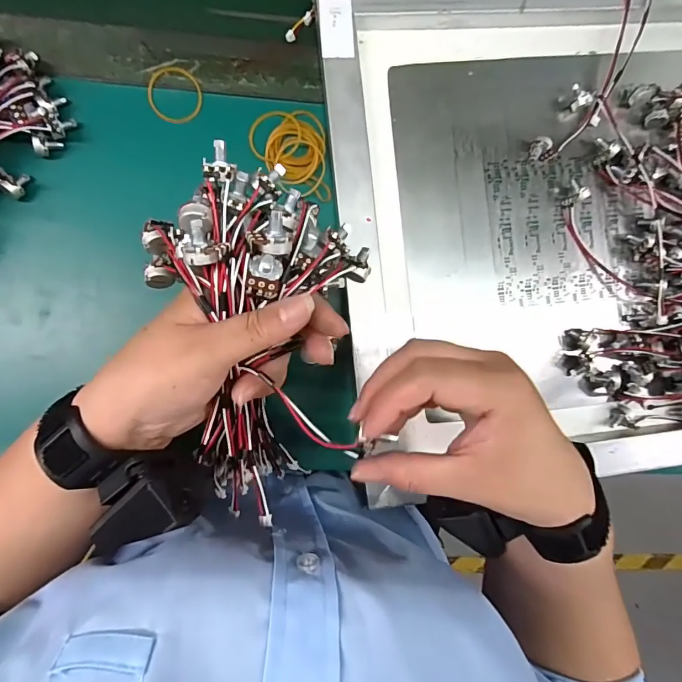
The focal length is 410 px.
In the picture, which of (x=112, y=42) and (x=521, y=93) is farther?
(x=521, y=93)

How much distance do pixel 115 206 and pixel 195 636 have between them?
29.5 cm

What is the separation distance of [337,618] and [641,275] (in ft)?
1.232

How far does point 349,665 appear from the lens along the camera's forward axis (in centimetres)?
17.9

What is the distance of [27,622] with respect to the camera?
203 millimetres

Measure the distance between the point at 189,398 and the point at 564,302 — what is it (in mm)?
322

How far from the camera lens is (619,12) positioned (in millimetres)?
345

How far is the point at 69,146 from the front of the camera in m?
0.312

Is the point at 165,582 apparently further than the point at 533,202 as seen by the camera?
No

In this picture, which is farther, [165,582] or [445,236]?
[445,236]

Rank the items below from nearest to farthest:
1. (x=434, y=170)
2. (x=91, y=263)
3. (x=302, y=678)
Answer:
(x=302, y=678) < (x=91, y=263) < (x=434, y=170)

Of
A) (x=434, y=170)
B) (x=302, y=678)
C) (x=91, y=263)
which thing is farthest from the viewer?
(x=434, y=170)

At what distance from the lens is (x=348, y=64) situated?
318mm

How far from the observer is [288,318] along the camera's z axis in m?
0.203

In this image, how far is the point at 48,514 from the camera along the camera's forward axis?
22.7cm

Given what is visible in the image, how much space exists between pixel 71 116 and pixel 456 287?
1.118 feet

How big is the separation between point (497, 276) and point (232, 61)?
28.7 centimetres

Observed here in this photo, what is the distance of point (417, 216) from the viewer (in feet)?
1.142

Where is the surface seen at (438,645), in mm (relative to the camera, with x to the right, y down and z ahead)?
(43, 134, 191)

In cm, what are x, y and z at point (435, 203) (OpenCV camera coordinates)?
(8.1, -12.0, 35.0)

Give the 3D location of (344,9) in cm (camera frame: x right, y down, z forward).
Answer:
(0.3, -26.4, 31.4)

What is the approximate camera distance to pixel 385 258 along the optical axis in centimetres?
33.3

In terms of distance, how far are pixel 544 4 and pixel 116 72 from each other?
0.354m
